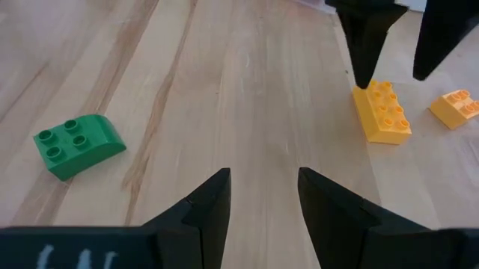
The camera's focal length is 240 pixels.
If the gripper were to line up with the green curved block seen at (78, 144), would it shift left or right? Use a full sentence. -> In the photo, the green curved block seen at (78, 144) is found to the left of the gripper.
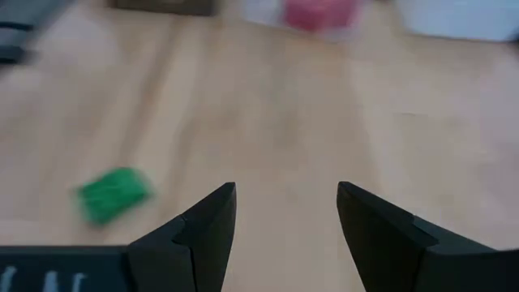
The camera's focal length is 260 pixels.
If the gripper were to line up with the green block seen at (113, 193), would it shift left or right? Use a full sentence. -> In the photo, the green block seen at (113, 193) is found to the left of the gripper.
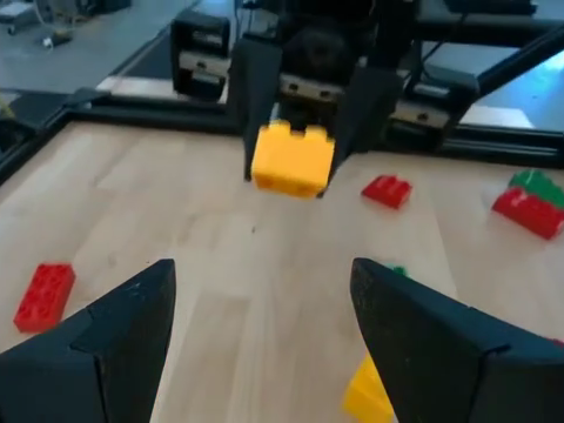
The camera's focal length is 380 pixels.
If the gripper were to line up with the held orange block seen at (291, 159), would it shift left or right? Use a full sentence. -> In the photo, the held orange block seen at (291, 159) is found to the right of the gripper.
